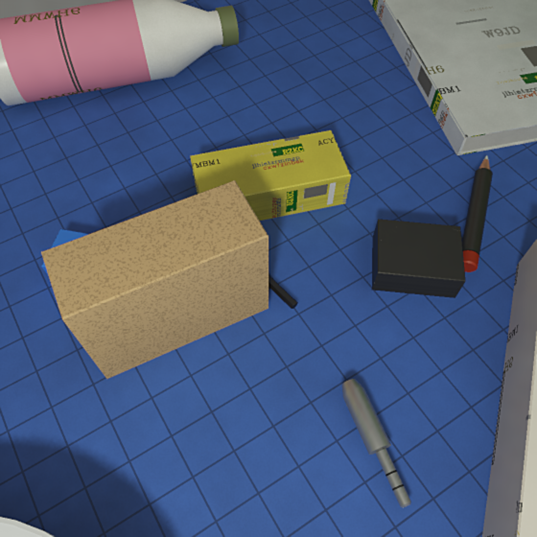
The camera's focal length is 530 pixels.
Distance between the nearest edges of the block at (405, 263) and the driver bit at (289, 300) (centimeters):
5.0 cm
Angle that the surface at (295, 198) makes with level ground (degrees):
90 degrees
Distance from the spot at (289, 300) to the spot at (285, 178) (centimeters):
8.2 cm
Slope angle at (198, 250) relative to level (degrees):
0 degrees
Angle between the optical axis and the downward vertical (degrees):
31 degrees
